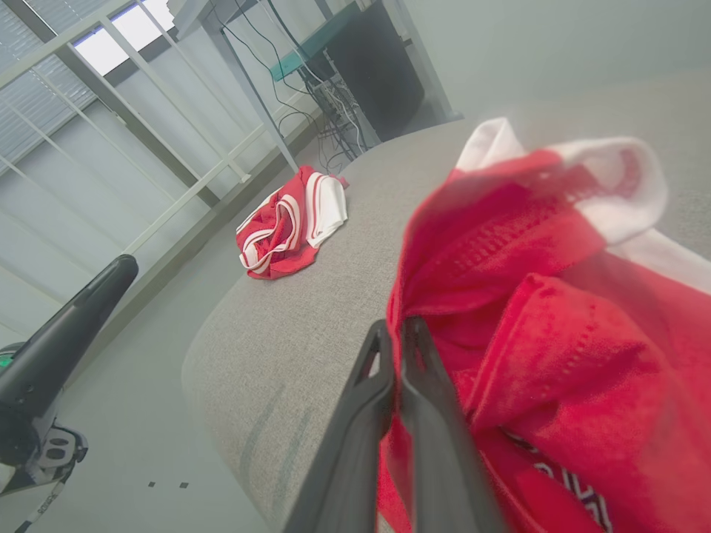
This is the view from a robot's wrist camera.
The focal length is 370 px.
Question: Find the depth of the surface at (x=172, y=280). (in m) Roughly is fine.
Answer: about 2.43 meters

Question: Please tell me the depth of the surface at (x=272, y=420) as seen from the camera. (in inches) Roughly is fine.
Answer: about 12 inches

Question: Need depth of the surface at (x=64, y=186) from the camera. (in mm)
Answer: about 2116 millimeters

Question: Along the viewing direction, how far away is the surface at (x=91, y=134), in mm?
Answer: about 2141 millimeters

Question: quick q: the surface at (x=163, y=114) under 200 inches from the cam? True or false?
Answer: true

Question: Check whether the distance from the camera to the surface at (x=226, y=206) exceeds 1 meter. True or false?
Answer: true

